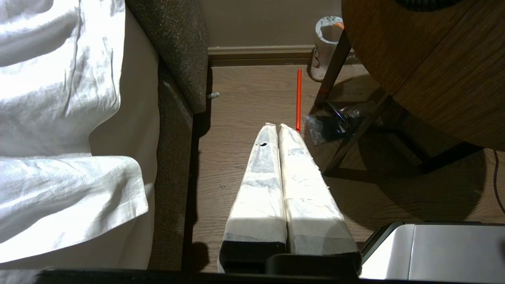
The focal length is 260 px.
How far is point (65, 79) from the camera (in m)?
0.190
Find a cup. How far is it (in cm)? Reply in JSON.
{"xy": [327, 43], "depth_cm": 67.8}
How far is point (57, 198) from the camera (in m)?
0.170
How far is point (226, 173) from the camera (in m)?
0.742
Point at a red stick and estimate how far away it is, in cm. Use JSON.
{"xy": [299, 98], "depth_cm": 82.6}
